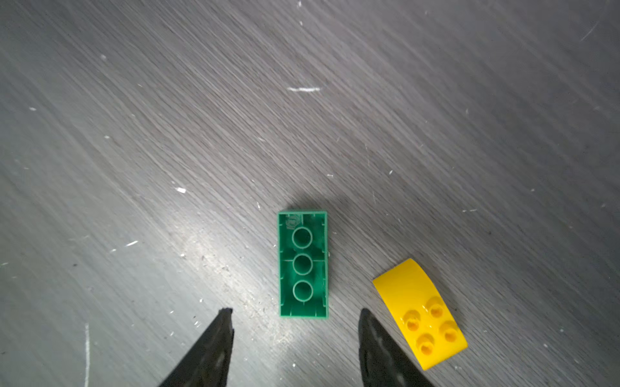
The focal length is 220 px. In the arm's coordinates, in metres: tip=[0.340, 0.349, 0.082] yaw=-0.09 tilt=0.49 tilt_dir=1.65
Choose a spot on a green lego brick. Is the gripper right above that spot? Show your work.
Green lego brick: pixel (302, 226)
Spot straight below the gripper: (307, 280)
Error right in the picture ~ -0.003 m
Error up in the picture ~ 0.033 m
Picture right, in the arm's axes = (cos(yaw), sin(yaw)) = (cos(-0.09), sin(-0.09)) = (0.996, -0.090)
Picture up, in the arm's axes = (-sin(yaw), cos(yaw)) = (0.090, 0.996)
Move = error right * picture right + error up * picture up = -0.003 * (0.996, -0.090) + 0.033 * (0.090, 0.996) = (0.000, 0.033) m
Goal = tip + move = (0.340, 0.349) + (0.000, 0.033) = (0.340, 0.382) m
Distance to move = sqrt(0.000**2 + 0.033**2) = 0.033 m
Lined up (within 0.02 m)? 0.033 >= 0.02, so no
